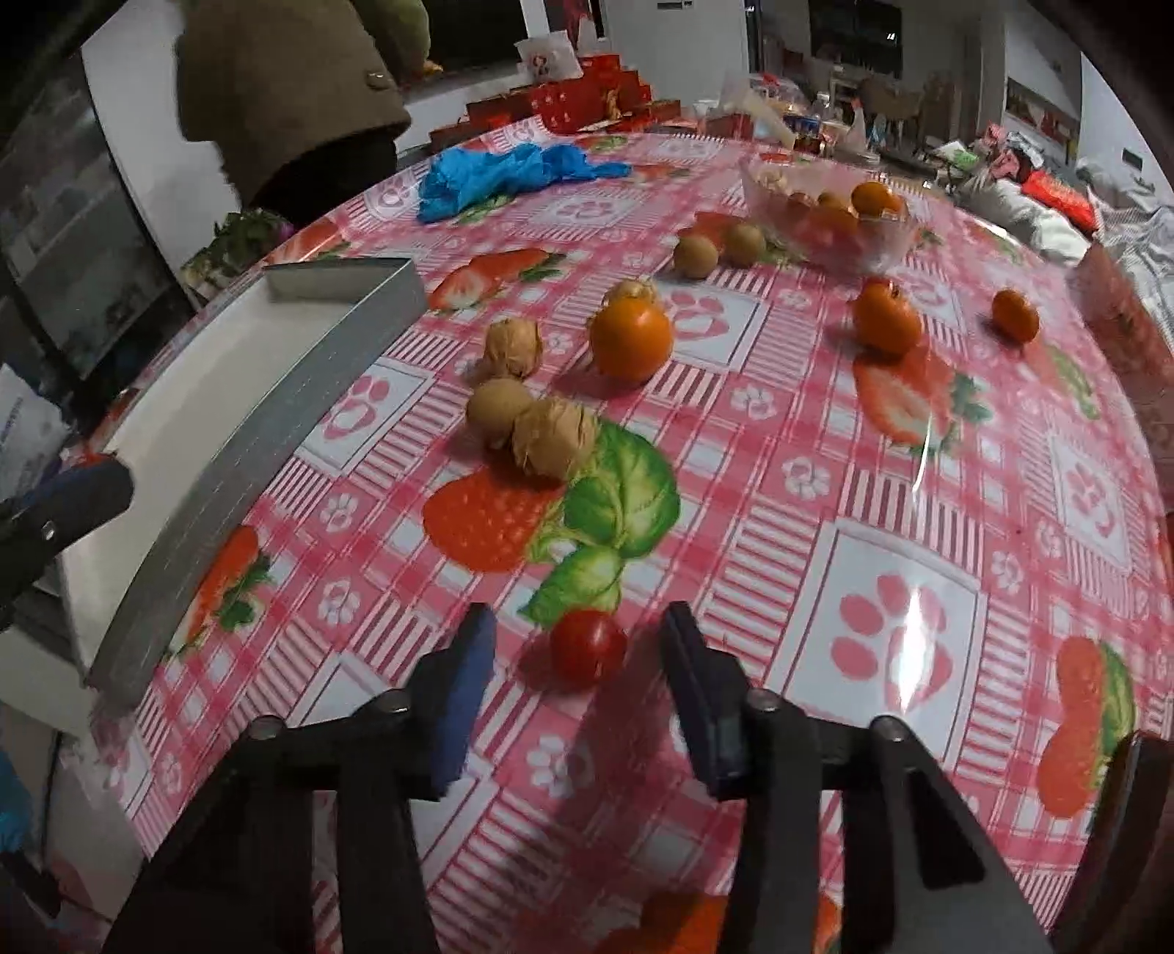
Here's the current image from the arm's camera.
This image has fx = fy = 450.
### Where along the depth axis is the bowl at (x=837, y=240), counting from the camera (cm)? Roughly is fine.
around 20 centimeters

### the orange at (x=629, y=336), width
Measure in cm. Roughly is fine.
around 3 centimeters

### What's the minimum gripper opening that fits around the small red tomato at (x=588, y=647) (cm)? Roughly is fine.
around 2 centimeters

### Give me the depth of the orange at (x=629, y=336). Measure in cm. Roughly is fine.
around 16 centimeters

